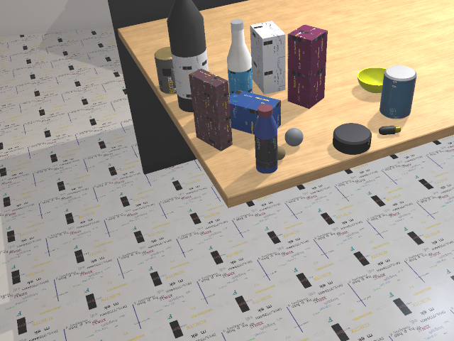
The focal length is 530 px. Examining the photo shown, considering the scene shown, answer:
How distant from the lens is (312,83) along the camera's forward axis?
1.321 metres

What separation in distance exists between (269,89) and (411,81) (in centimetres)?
36.8

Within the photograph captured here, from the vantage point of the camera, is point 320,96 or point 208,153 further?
point 320,96

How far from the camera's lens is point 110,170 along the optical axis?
2286 mm

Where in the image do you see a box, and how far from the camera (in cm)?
(306, 65), 129.1 cm

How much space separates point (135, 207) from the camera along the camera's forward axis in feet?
6.838

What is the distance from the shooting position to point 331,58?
1.571m

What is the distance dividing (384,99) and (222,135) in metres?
0.405

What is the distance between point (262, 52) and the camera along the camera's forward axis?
1356mm

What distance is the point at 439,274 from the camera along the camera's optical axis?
172.4 cm

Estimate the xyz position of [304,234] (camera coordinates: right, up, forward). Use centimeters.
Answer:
(27.8, -22.7, 190.9)

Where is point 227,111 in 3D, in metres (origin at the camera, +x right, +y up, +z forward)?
(0.001, 0.131, 1.194)

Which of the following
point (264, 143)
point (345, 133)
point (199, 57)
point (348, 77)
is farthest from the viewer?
point (348, 77)

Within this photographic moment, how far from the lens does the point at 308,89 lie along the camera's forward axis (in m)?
1.325

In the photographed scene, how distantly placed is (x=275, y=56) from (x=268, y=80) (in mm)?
68

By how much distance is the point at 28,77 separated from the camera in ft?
9.970

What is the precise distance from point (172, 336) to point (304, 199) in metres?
0.752

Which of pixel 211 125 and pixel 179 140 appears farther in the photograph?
pixel 179 140

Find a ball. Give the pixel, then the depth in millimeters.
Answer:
[294,137], 1205 millimeters
